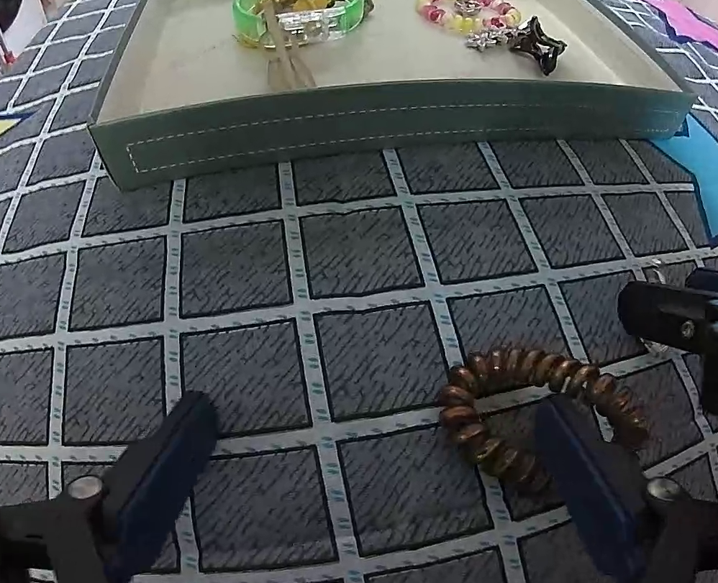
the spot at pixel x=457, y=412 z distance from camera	116 mm
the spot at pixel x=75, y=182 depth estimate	160 mm
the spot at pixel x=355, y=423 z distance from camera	120 mm
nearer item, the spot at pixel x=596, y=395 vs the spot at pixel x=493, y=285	The spot at pixel x=596, y=395
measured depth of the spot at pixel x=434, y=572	99 mm
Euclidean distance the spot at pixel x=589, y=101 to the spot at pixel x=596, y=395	129 mm
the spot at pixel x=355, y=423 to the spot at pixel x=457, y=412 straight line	28 mm
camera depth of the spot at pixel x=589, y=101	164 mm
